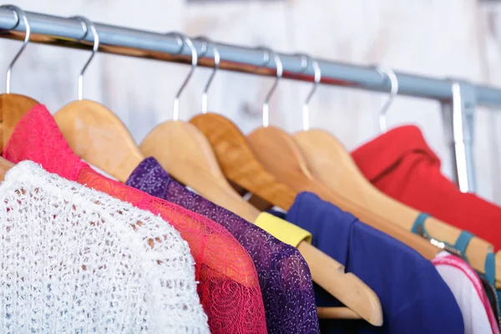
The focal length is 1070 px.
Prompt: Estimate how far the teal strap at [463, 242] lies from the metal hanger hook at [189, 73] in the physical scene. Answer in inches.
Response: 12.4 in

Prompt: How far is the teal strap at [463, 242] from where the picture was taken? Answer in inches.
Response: 39.7 in

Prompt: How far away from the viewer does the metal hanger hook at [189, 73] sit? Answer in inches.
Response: 41.9 in

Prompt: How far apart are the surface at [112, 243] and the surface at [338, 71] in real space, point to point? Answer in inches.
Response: 18.3 in

